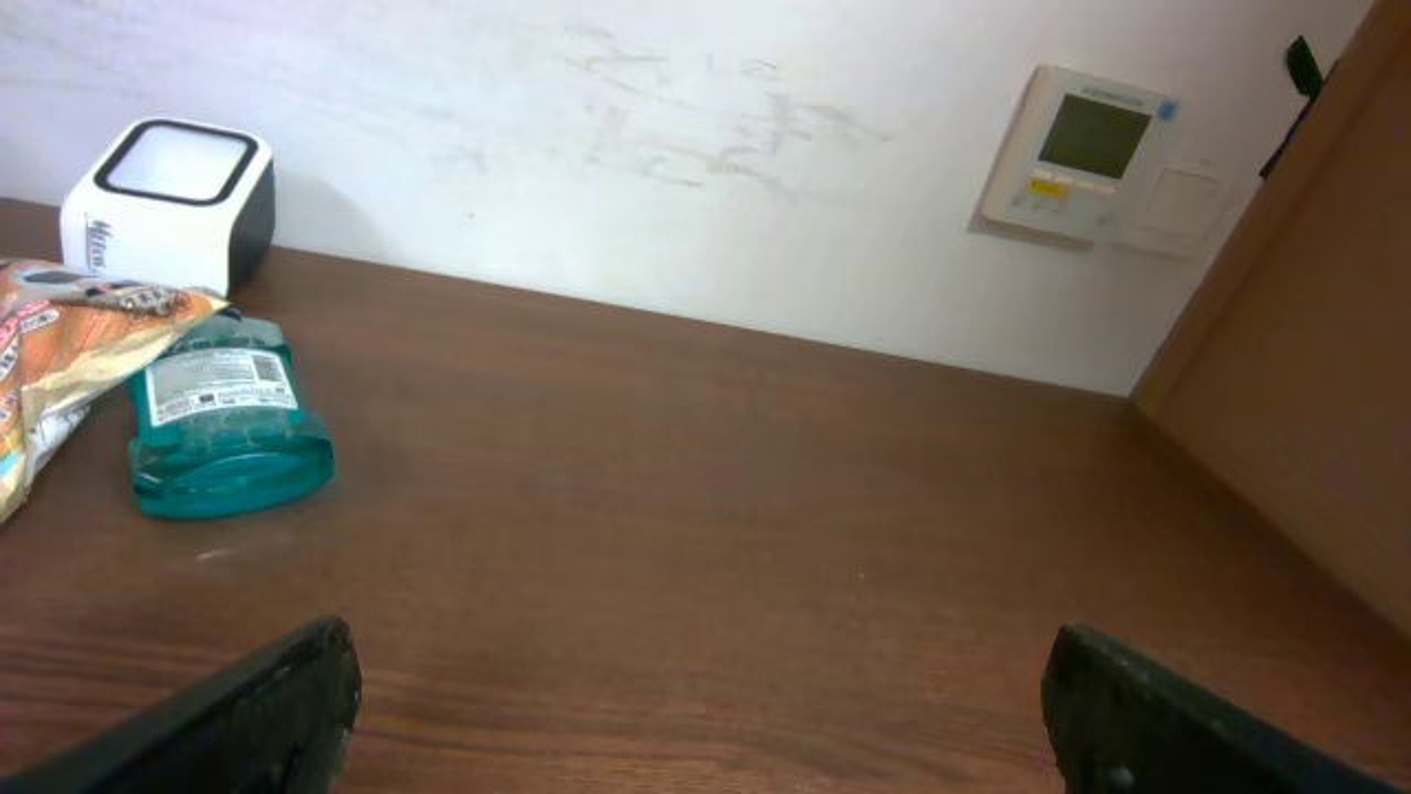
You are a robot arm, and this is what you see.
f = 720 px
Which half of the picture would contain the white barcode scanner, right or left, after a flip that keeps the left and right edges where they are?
Left.
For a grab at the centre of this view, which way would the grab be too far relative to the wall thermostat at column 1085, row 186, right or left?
Left.
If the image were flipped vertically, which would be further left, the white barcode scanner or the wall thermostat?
The white barcode scanner.
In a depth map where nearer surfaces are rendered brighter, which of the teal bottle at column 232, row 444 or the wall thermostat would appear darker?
The wall thermostat.
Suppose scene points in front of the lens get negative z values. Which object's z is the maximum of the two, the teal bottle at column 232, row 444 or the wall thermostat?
The teal bottle.
